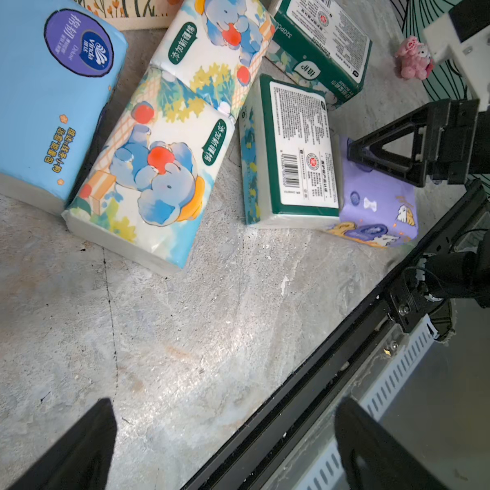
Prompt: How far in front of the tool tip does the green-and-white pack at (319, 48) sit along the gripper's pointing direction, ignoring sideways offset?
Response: 33.0 cm

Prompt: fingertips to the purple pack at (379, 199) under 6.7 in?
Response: No

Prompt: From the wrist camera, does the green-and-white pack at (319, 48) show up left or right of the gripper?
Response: Right

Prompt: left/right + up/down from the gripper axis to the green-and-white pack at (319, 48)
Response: Right: 11.2 cm, then up: 14.2 cm

